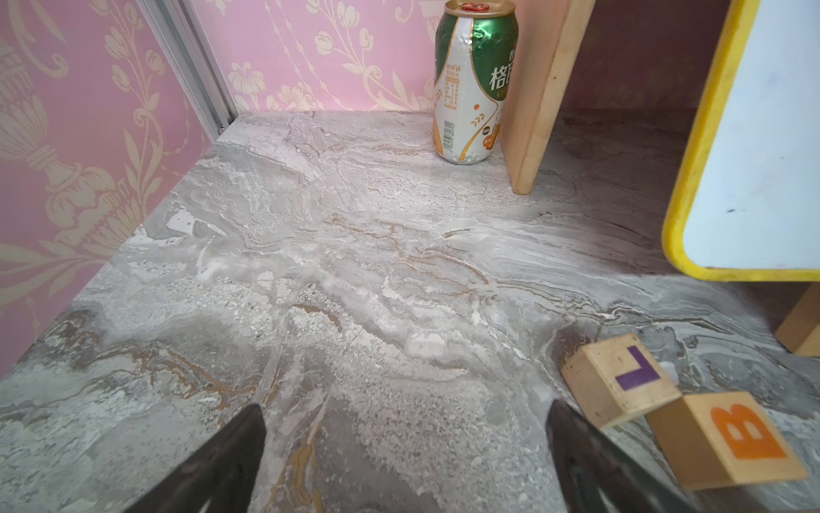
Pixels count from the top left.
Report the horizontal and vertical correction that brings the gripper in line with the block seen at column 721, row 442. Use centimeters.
12.4 cm right; 2.6 cm down

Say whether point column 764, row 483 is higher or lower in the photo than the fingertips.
lower

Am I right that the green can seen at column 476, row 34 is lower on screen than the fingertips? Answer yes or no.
no

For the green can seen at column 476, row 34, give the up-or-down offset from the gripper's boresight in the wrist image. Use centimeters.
12.6 cm up

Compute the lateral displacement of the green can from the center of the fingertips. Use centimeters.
5.2 cm right

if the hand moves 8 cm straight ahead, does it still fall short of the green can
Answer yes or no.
yes

